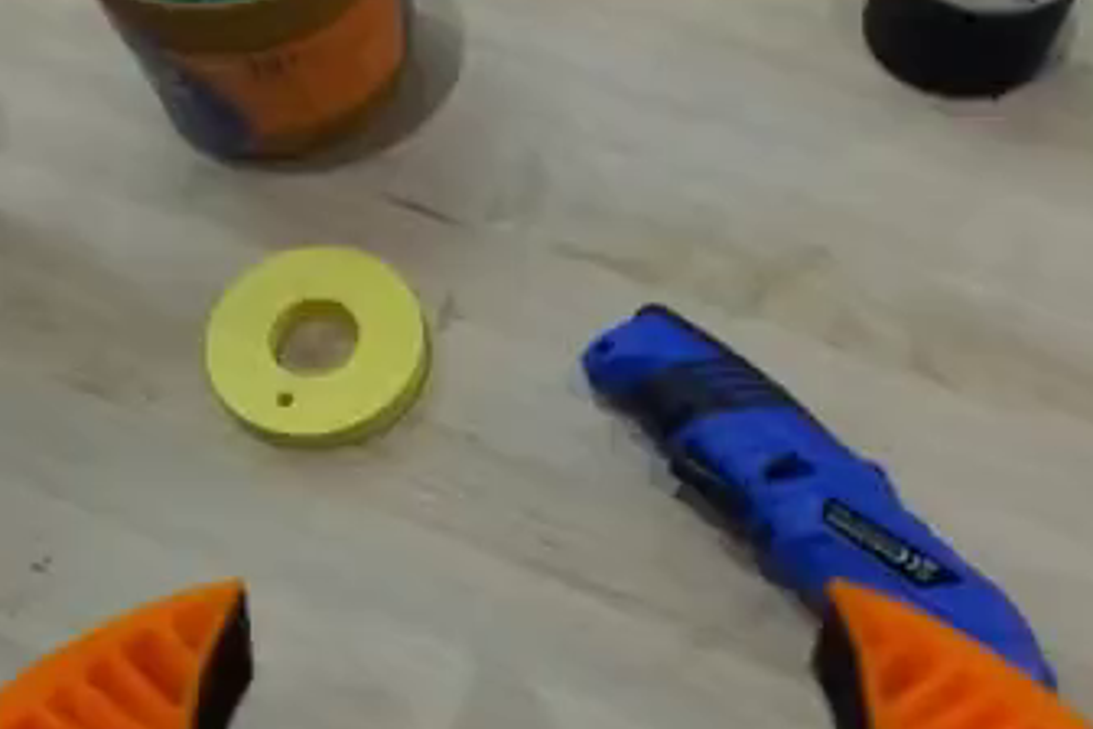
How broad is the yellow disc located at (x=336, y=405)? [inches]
3.5 inches
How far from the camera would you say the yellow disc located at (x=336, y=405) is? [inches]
18.4 inches
